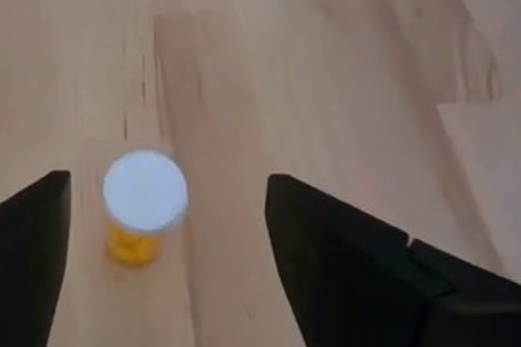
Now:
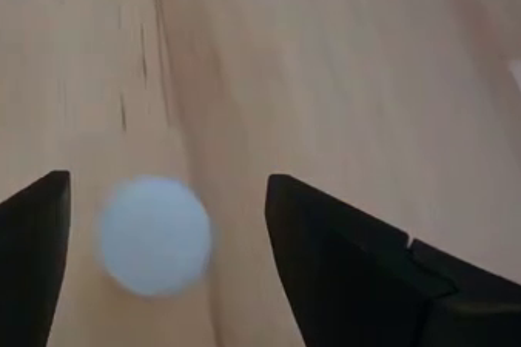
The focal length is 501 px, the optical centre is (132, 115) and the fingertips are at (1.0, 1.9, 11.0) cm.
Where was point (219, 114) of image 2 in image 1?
[204, 130]
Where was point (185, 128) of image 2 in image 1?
[176, 140]
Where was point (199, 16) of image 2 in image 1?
[189, 53]
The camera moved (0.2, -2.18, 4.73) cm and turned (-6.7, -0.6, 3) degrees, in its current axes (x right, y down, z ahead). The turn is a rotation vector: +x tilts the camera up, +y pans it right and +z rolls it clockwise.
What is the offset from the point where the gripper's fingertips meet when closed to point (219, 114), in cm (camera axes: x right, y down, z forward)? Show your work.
In image 1: (204, 130)
Lens distortion: small
With the camera's turn undone = (204, 130) rotated by (6.7, 0.6, -3) degrees = (209, 67)
Shift in y = 67 − 114 = -47 px
Pixels from centre = 67 − 115 = -48 px
Depth = (focal length × move down − pixels from centre × move ahead) ÷ shift = (501 × (-2.18) − (-48) × 4.73) ÷ (-47) = (-1092.18 − (-227.04)) ÷ (-47) = -865.14 ÷ (-47) = 18.4 cm
Right of the camera = (x − centre x) × depth ÷ focal length = (219 − 132) × 18.4 ÷ 501 = 3.2 cm
Down from the camera = (y − centre y) × depth ÷ focal length = (114 − 115) × 18.4 ÷ 501 = 0.0 cm
From the fingertips = (right, down, depth) − fingertips = (3.2, 0.0, 18.4) − (1.0, 1.9, 11.0) = (2.2, -1.9, 7.4) cm
Would closing now pinch that exact spot? no
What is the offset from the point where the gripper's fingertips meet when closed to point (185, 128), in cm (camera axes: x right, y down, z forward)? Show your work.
In image 1: (176, 140)
Lens distortion: small
With the camera's turn undone = (176, 140) rotated by (6.7, 0.6, -3) degrees = (181, 79)
Shift in y = 79 − 128 = -49 px
Pixels from centre = 79 − 115 = -36 px
Depth = (focal length × move down − pixels from centre × move ahead) ÷ shift = (501 × (-2.18) − (-36) × 4.73) ÷ (-49) = (-1092.18 − (-170.28)) ÷ (-49) = -921.9 ÷ (-49) = 18.8 cm
Right of the camera = (x − centre x) × depth ÷ focal length = (185 − 132) × 18.8 ÷ 501 = 2.0 cm
Down from the camera = (y − centre y) × depth ÷ focal length = (128 − 115) × 18.8 ÷ 501 = 0.5 cm
From the fingertips = (right, down, depth) − fingertips = (2.0, 0.5, 18.8) − (1.0, 1.9, 11.0) = (1.0, -1.4, 7.8) cm
Would closing now pinch that exact spot? no
